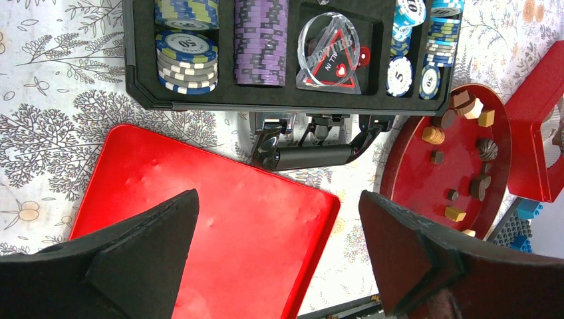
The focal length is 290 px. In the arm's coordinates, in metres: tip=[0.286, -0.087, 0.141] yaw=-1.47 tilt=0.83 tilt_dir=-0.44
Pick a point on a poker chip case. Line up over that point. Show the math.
Poker chip case: at (369, 13)
Where the gripper would land: (210, 160)
Offset right in the image ≈ 0.131 m
Offset up in the image ≈ 0.131 m
Image right, in the arm's axes = (cos(yaw), sin(yaw)) = (cos(-1.47), sin(-1.47)) = (0.101, -0.995)
Image up, in the arm's axes = (-sin(yaw), cos(yaw)) = (0.995, 0.101)
Move = offset right × image right + offset up × image up = 0.131 × (0.101, -0.995) + 0.131 × (0.995, 0.101) = (0.144, -0.117) m
Goal = tip + move = (0.286, -0.087) + (0.144, -0.117) = (0.430, -0.204) m
Length of the move = √(0.144² + (-0.117)²) = 0.186 m
Lined up to begin with (within 0.02 m)? 0.186 ≥ 0.02, so no
